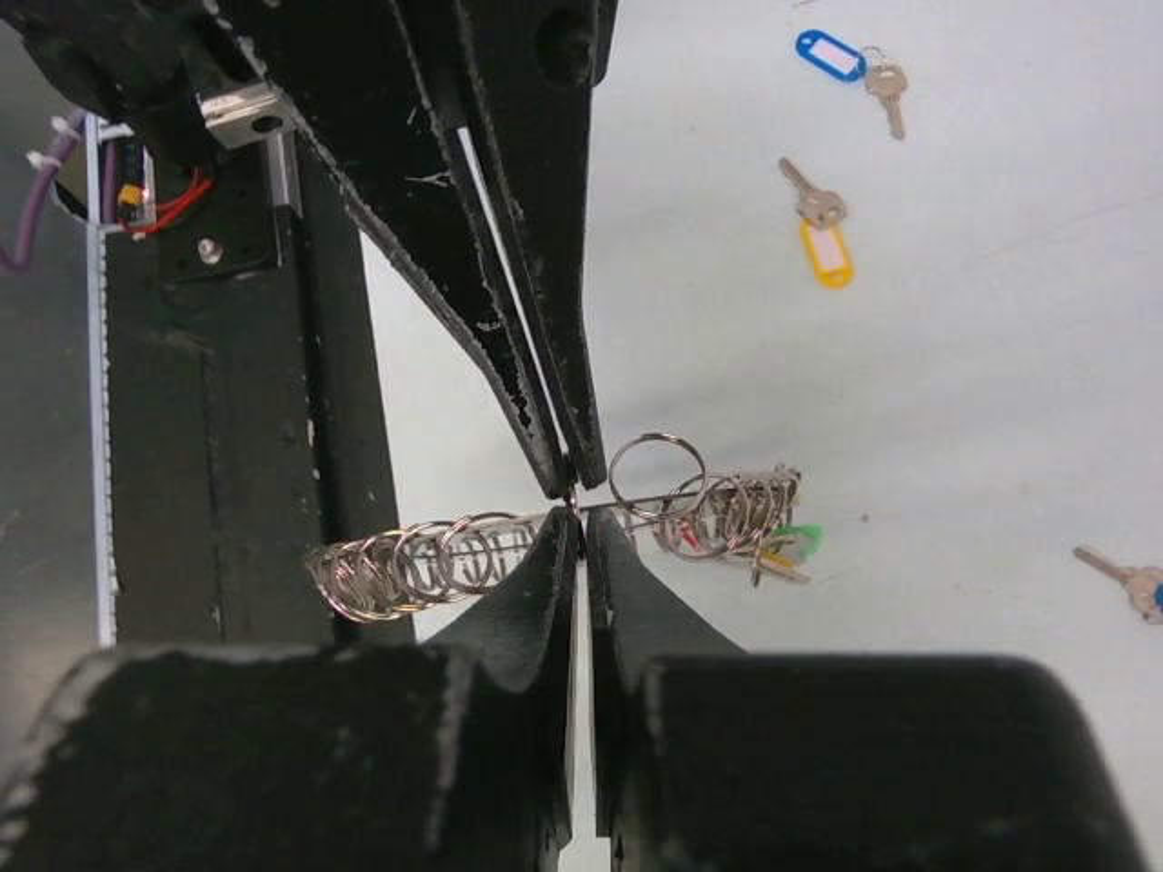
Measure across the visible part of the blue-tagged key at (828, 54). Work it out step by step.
Physical span ≈ 4.8 cm
Endpoints: (796, 39), (863, 72)
Span in the image = √((863 − 796)² + (72 − 39)²) = 75 px
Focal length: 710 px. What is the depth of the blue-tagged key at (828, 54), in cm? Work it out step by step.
Distance from the camera = focal length × physical span / span in the image = 710 × 4.8 / 75 = 45.4 cm
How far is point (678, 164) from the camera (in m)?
0.434
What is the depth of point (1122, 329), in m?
0.395
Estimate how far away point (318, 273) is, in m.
0.437
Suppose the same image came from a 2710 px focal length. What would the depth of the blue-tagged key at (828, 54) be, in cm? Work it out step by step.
Distance from the camera = focal length × physical span / span in the image = 2710 × 4.8 / 75 = 173.4 cm
